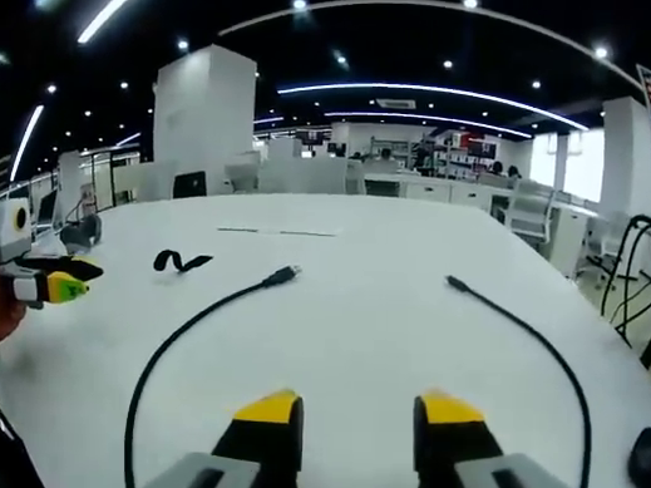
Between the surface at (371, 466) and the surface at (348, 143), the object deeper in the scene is the surface at (348, 143).
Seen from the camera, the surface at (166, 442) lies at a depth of 11.0 cm.
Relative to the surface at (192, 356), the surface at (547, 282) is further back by 10.5 cm.
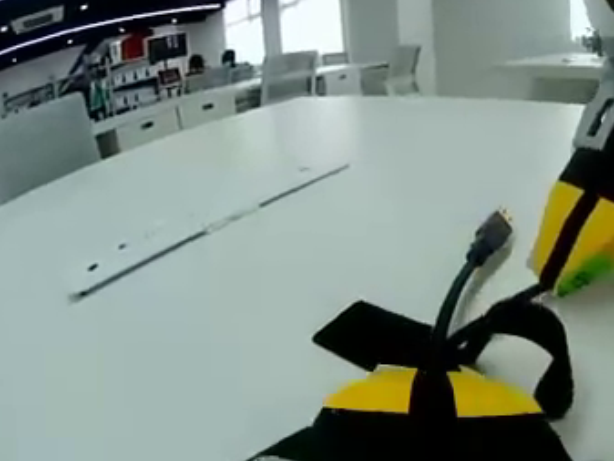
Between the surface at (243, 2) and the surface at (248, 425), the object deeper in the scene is the surface at (243, 2).
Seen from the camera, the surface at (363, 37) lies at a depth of 407.3 cm.
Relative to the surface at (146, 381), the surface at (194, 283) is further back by 7.3 cm.
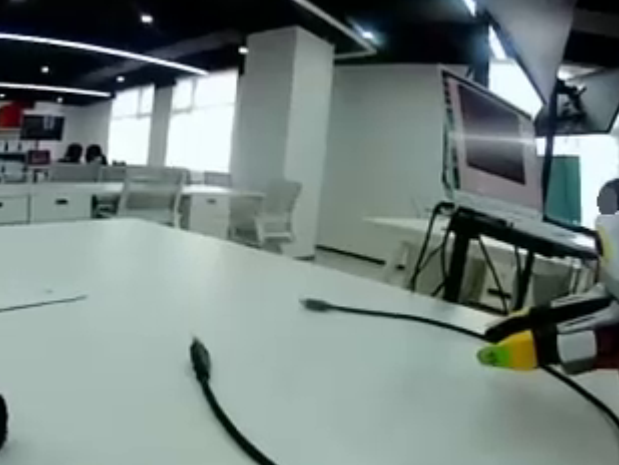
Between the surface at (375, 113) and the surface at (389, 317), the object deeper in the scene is the surface at (375, 113).
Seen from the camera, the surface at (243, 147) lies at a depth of 467.3 cm.
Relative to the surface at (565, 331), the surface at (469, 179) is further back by 40.4 cm.
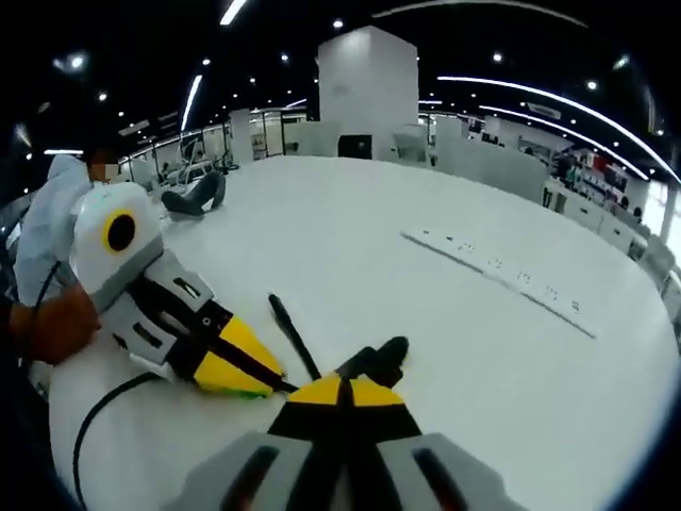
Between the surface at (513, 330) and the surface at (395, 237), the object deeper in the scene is the surface at (395, 237).
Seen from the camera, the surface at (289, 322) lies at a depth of 16.6 cm.
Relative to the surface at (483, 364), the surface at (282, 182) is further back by 49.5 cm.
